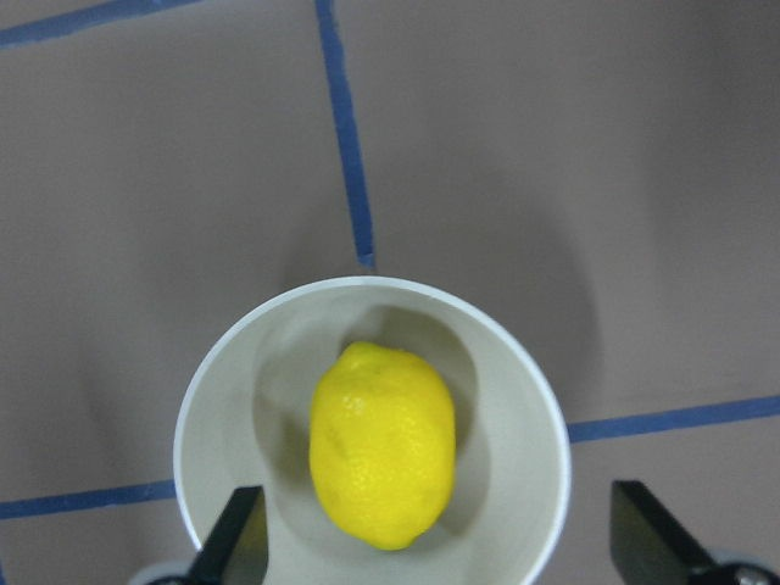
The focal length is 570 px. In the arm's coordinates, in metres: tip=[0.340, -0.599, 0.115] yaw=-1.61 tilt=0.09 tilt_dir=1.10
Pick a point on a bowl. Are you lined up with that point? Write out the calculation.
Bowl: pixel (241, 425)
Spot straight below the gripper: (437, 427)
Offset right in the picture ≈ -0.086 m
Offset up in the picture ≈ -0.004 m
Picture right, in the arm's axes = (cos(yaw), sin(yaw)) = (cos(-1.61), sin(-1.61)) = (-0.039, -0.999)
Picture up, in the arm's axes = (-sin(yaw), cos(yaw)) = (0.999, -0.039)
Move = offset right · picture right + offset up · picture up = -0.086 · (-0.039, -0.999) + (-0.004) · (0.999, -0.039) = (-0.001, 0.086) m
Goal = tip + move = (0.340, -0.599) + (-0.001, 0.086) = (0.339, -0.513) m
Length of the move = √((-0.001)² + 0.086²) = 0.086 m
Lined up (within 0.02 m)? 0.086 ≥ 0.02, so no
